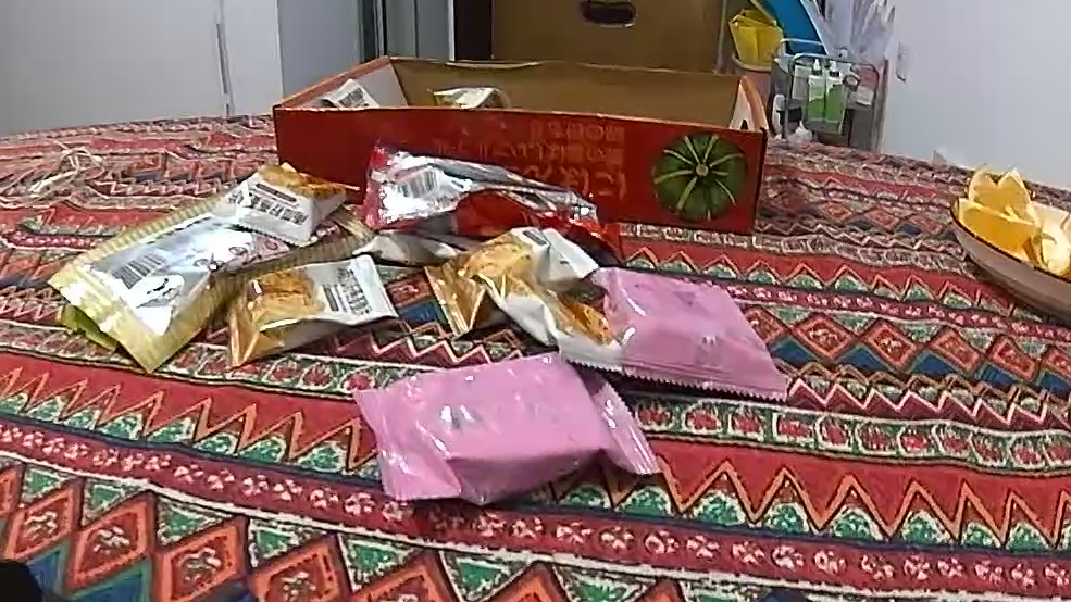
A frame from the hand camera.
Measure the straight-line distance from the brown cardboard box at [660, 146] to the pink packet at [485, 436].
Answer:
27 centimetres
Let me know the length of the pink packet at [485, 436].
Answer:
9 centimetres
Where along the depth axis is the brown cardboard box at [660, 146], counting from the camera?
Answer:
46 centimetres
